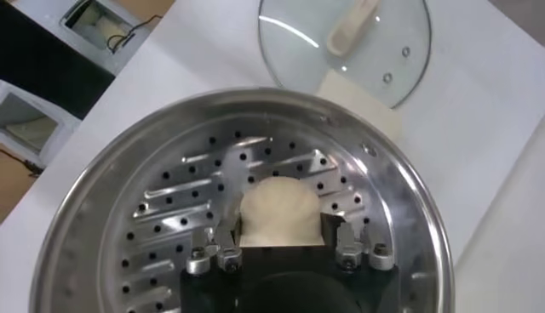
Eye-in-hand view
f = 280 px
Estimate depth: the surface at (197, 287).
13.4 centimeters
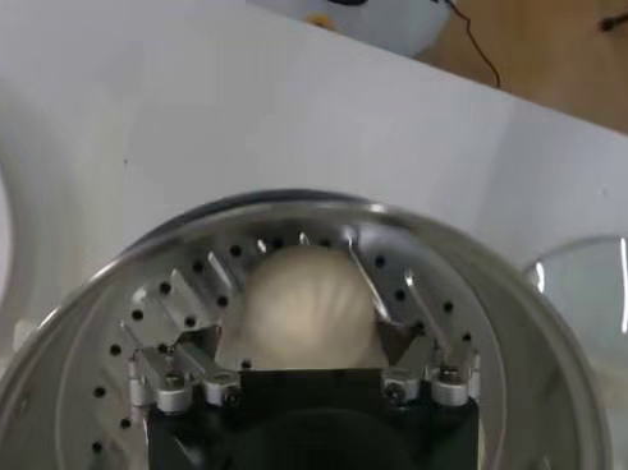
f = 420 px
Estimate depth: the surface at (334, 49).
37.3 centimeters
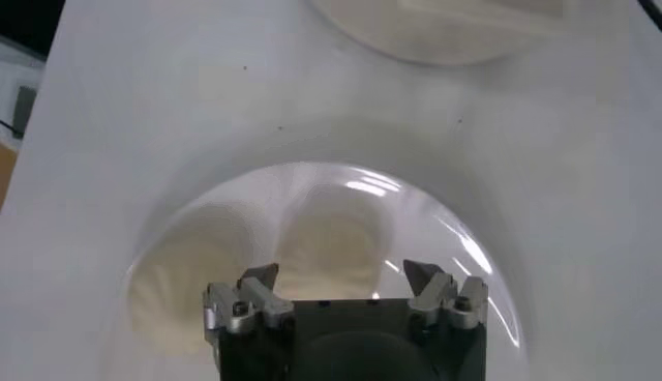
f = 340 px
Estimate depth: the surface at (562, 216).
29.1 centimeters
